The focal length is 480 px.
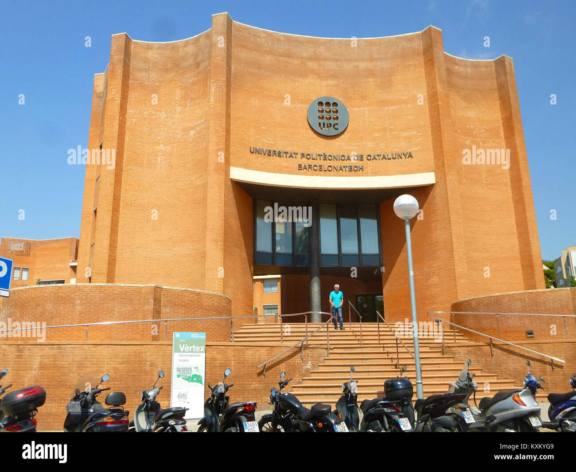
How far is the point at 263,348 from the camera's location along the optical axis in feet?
42.5

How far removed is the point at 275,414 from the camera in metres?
7.31

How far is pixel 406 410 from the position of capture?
7.80 metres

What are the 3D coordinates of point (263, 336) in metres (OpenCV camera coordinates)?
(-0.80, 3.31, 15.90)

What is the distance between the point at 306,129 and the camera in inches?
841

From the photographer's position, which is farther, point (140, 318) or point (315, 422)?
point (140, 318)

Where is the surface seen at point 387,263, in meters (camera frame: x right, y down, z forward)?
(4.66, 1.31, 22.48)

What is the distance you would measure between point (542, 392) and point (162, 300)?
10.6 meters

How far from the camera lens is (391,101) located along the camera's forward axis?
72.3 ft

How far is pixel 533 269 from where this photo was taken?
20344mm

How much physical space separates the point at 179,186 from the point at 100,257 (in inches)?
166

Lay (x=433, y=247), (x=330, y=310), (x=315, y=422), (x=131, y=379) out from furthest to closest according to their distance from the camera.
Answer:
(x=330, y=310) > (x=433, y=247) > (x=131, y=379) > (x=315, y=422)

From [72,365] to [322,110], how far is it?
15188 mm

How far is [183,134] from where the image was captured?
67.7ft

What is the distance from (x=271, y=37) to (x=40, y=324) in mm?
15876

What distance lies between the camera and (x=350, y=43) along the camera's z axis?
74.7 ft

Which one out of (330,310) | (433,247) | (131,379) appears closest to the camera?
(131,379)

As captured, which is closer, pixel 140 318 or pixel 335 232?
pixel 140 318

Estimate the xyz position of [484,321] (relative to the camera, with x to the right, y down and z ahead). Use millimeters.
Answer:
(6506, 2839, 15867)

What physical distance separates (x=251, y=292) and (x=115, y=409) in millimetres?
14481

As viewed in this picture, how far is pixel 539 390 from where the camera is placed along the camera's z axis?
12914 mm

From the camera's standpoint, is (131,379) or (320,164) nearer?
(131,379)

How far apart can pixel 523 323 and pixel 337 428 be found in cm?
1068
